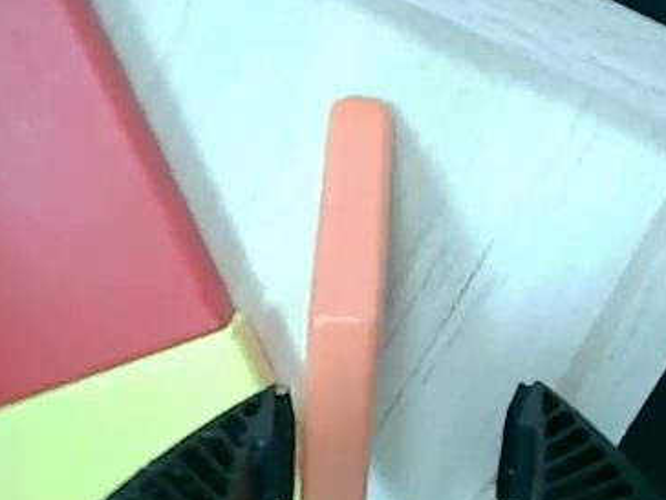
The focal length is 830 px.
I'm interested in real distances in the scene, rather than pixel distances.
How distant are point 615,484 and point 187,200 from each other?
0.073 metres

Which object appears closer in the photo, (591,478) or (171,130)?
(591,478)

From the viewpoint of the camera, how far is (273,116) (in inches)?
4.90

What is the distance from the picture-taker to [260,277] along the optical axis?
132mm

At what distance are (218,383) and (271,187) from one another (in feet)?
0.107

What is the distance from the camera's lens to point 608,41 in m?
0.117

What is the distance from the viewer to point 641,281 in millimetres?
128

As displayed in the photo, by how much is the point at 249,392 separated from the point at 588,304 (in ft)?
0.183

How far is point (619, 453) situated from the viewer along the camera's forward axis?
0.106 meters

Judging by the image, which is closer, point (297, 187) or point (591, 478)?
point (591, 478)

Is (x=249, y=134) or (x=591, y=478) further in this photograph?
(x=249, y=134)

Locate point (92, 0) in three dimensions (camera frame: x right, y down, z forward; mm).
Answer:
(-34, -35, 122)

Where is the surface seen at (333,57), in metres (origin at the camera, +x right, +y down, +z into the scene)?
(0.000, -0.028, 0.122)

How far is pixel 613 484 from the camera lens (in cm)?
10.0

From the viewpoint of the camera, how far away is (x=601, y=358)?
5.20 inches

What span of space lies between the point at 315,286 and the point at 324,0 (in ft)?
0.132

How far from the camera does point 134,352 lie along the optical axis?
0.131m

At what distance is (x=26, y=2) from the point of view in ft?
0.387

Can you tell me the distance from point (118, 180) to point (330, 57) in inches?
1.41

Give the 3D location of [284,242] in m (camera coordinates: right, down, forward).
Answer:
(-0.008, -0.001, 0.130)

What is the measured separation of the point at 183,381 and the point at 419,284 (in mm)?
41
